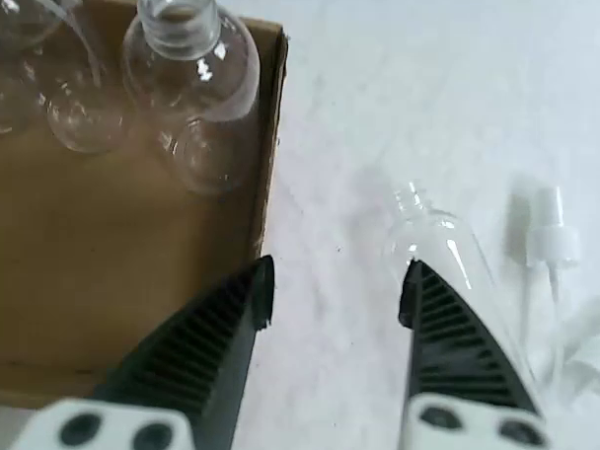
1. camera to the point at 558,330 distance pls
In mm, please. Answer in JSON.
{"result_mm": 240}
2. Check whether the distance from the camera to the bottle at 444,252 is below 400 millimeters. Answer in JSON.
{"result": true}
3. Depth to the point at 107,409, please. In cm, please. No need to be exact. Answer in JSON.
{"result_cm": 8}
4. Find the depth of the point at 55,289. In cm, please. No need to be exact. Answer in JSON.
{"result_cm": 24}
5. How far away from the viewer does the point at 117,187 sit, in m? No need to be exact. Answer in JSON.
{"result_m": 0.26}
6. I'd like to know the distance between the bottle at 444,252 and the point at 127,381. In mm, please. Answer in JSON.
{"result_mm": 199}
